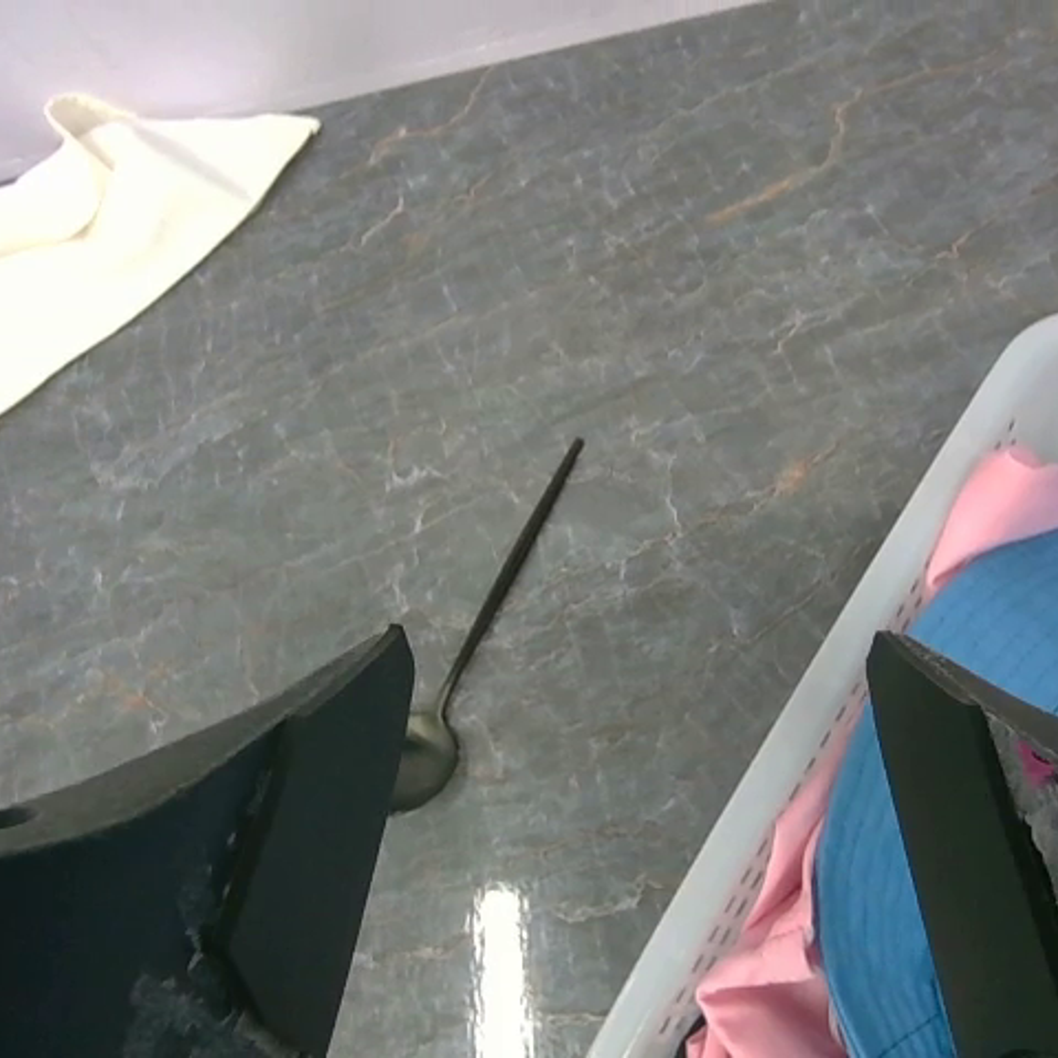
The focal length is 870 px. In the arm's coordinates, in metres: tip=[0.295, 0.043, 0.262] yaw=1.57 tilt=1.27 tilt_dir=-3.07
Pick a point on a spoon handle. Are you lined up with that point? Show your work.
Spoon handle: pixel (523, 549)
Where the gripper would land if lowered straight down: (761, 797)
Error right in the image ≈ -0.112 m
Error up in the image ≈ 0.122 m
Image right, in the arm's axes = (cos(yaw), sin(yaw)) = (cos(1.57), sin(1.57)) = (0.001, 1.000)
Image up, in the arm's axes = (-sin(yaw), cos(yaw)) = (-1.000, 0.001)
Move = error right × image right + error up × image up = -0.112 × (0.001, 1.000) + 0.122 × (-1.000, 0.001) = (-0.122, -0.112) m
New position = tip + move = (0.295, 0.043) + (-0.122, -0.112) = (0.173, -0.069) m
Distance to move = √((-0.122)² + (-0.112)²) = 0.166 m
Lined up (within 0.02 m)? 0.166 ≥ 0.02, so no
